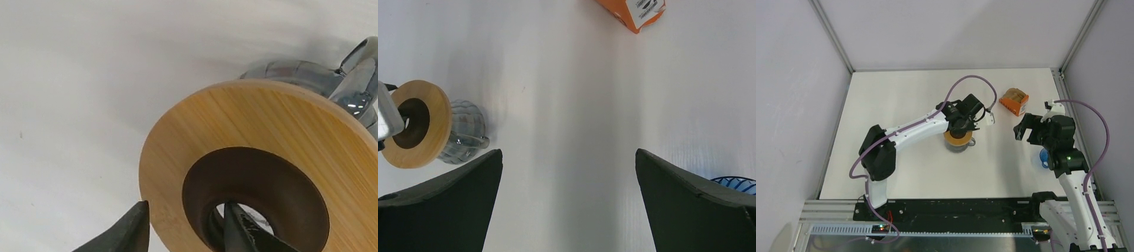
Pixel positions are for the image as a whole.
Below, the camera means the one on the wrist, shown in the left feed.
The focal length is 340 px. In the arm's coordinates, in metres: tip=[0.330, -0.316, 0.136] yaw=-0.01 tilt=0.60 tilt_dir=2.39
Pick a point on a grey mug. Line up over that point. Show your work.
Grey mug: pixel (291, 71)
Spot straight below the gripper: (195, 196)
Error right in the picture: about 0.019 m
Error up in the picture: about 0.041 m
Picture right, in the arm's axes = (cos(yaw), sin(yaw)) = (cos(-0.01), sin(-0.01)) = (1.000, -0.010)
Picture up, in the arm's axes = (-sin(yaw), cos(yaw)) = (0.010, 1.000)
Move = error right * picture right + error up * picture up = 0.019 * (1.000, -0.010) + 0.041 * (0.010, 1.000) = (0.019, 0.041) m
New position = tip + move = (0.330, -0.316) + (0.019, 0.041) = (0.349, -0.275) m
Length of the move = sqrt(0.019^2 + 0.041^2) = 0.045 m
Lined up before moving (within 0.02 m)? 0.045 >= 0.02, so no
